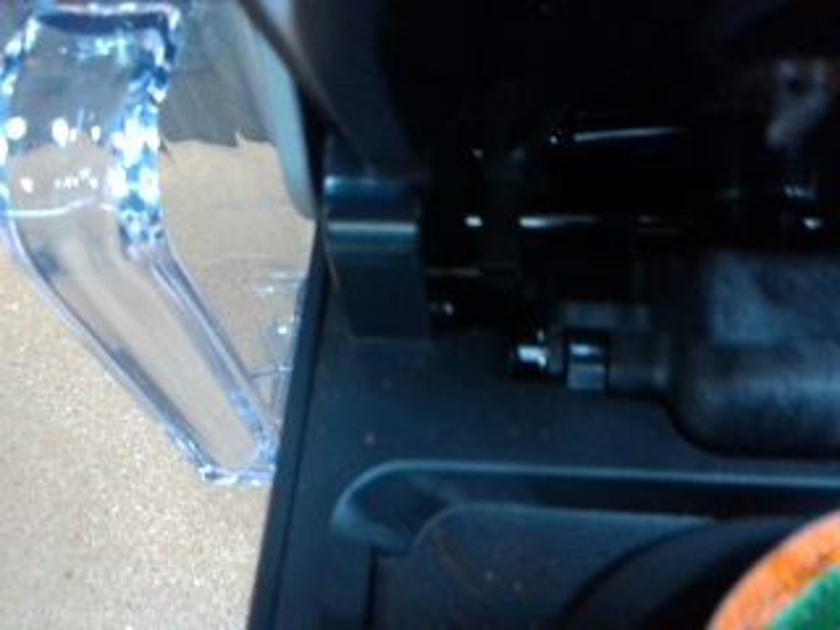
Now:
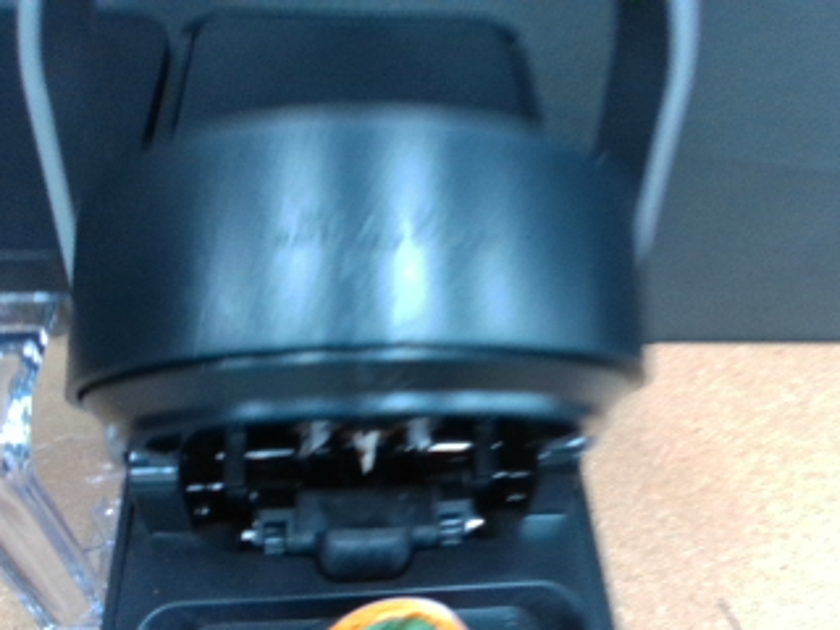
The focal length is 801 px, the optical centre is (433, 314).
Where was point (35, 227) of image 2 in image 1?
out of view
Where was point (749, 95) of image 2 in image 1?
out of view
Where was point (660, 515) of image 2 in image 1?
out of view
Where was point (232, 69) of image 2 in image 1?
out of view
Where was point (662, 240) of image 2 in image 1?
out of view
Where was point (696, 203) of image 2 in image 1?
out of view
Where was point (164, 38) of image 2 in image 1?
out of view
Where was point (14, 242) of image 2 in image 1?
out of view
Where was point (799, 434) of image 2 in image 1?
out of view
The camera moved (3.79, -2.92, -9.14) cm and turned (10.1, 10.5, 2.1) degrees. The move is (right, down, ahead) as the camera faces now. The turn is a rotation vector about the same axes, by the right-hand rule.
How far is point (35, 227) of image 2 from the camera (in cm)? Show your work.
Match in image 1: out of view, so can't triangulate
Estimated depth ≈ 21.0 cm
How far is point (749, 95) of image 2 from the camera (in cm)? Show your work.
Match in image 1: out of view, so can't triangulate
Estimated depth ≈ 41.2 cm
